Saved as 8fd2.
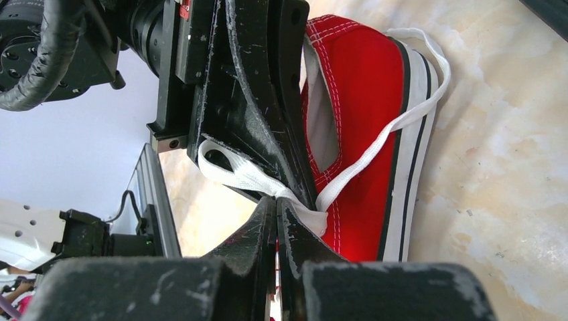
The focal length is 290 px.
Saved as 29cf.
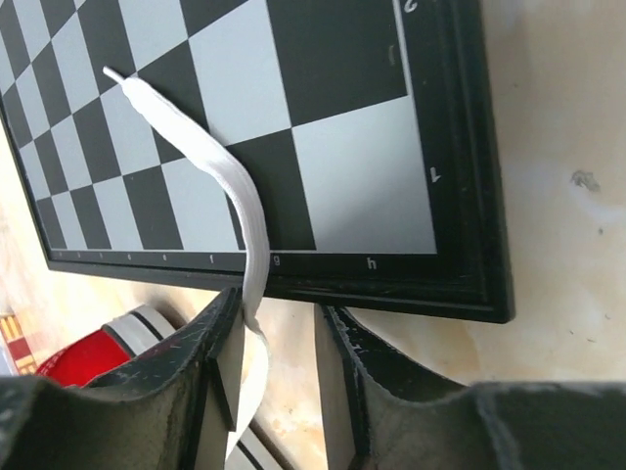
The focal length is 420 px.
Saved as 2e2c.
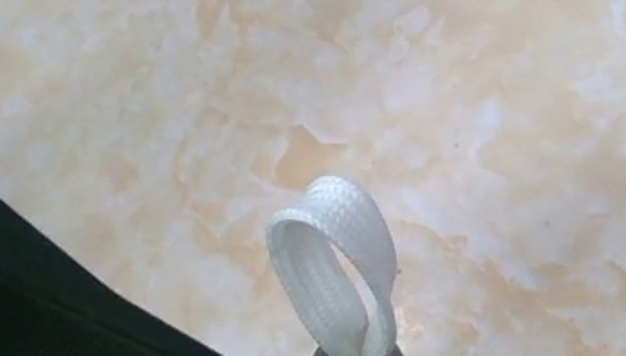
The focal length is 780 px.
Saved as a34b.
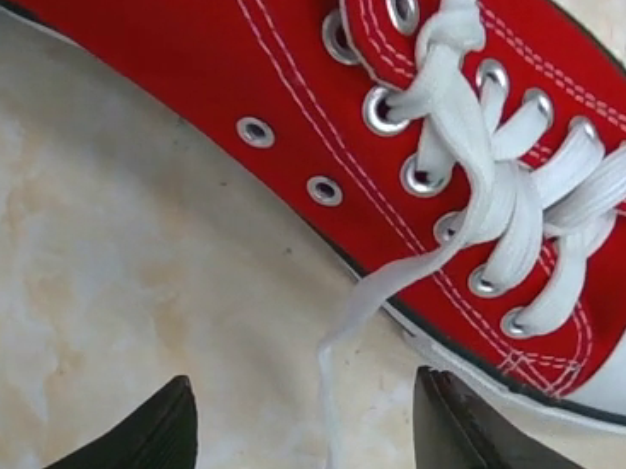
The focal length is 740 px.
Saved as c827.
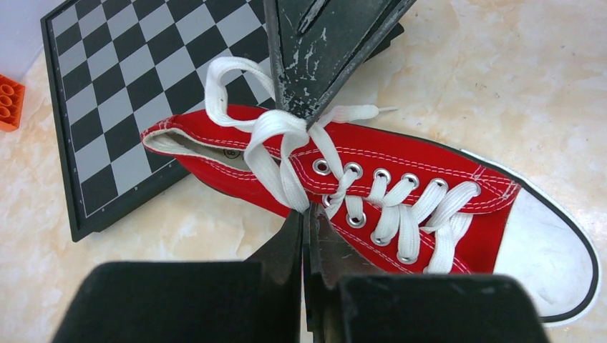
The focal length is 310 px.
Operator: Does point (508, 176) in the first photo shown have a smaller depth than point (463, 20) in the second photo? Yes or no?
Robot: No
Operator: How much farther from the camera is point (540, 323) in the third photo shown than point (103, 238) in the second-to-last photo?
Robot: 61 millimeters
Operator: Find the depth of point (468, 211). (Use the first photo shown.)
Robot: 145 millimeters
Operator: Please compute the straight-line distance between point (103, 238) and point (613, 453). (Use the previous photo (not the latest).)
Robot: 164 millimeters
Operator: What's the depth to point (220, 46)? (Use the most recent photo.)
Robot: 278 millimeters
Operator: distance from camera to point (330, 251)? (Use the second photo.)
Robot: 119 millimeters
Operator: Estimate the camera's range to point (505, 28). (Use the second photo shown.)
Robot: 96 millimeters
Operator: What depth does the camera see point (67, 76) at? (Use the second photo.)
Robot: 196 millimeters
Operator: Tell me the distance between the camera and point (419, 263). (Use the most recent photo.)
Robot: 153 millimeters
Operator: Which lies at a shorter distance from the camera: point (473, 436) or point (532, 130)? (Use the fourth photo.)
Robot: Point (473, 436)
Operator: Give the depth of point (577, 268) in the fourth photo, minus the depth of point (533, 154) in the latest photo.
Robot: -33 millimeters
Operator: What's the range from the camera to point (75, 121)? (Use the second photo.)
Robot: 203 millimeters
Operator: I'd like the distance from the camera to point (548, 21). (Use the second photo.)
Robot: 91 millimeters
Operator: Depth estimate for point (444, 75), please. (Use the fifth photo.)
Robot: 230 millimeters
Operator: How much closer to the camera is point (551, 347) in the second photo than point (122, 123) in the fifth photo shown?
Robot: 176 millimeters
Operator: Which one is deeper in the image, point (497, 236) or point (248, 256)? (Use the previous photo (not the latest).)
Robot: Point (248, 256)
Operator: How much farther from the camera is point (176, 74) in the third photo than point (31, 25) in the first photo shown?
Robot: 249 millimeters
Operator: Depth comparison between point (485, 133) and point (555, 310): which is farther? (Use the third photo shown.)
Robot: Point (485, 133)
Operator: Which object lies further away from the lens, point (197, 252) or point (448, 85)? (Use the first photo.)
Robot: Point (197, 252)
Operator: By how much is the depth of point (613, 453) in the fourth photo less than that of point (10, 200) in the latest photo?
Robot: 109 millimeters
